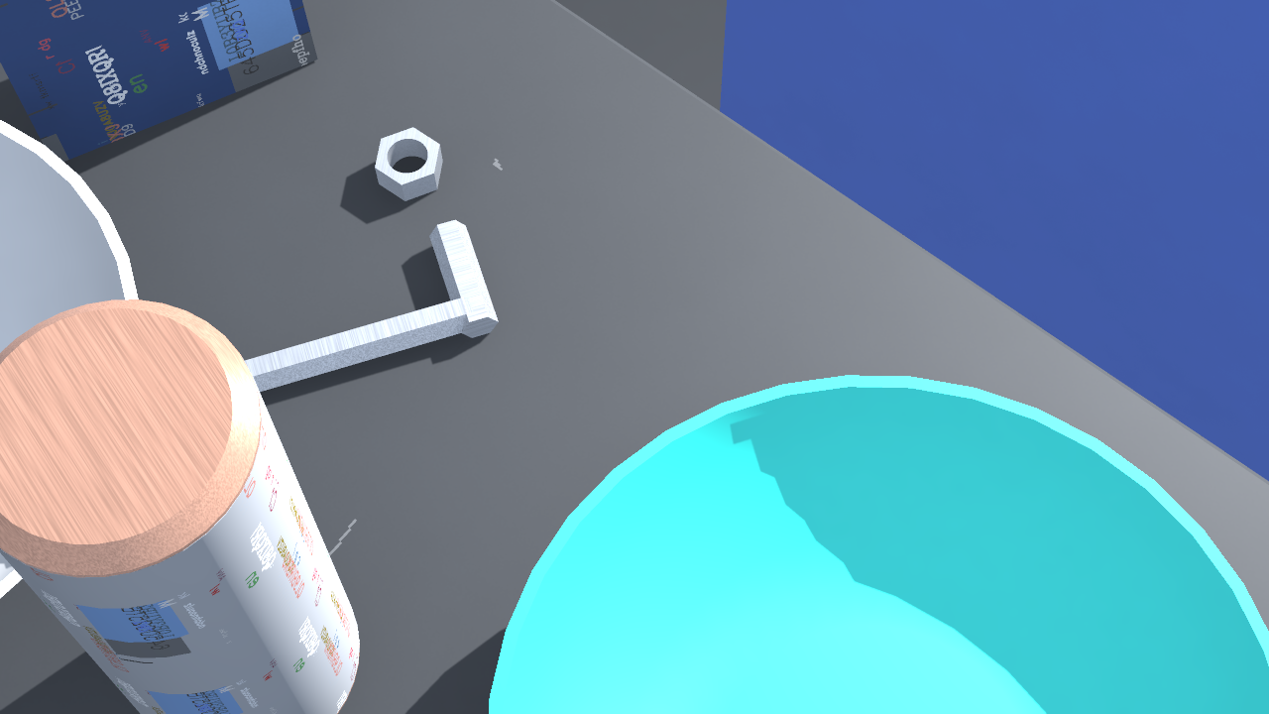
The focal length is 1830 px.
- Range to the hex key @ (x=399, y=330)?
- Around 18.4 inches.
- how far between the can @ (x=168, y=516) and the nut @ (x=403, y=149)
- Around 8.1 inches, point to point.
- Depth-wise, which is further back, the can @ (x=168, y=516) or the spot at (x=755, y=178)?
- It would be the spot at (x=755, y=178).
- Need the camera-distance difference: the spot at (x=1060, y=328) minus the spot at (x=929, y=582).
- It's 23.1 inches deeper.
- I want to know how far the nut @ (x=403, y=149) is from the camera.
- I'd say 19.6 inches.
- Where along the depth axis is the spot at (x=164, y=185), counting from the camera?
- 19.5 inches, roughly.
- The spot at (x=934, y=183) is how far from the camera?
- The spot at (x=934, y=183) sits about 39.5 inches away.
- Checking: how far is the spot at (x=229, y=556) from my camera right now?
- About 12.8 inches.
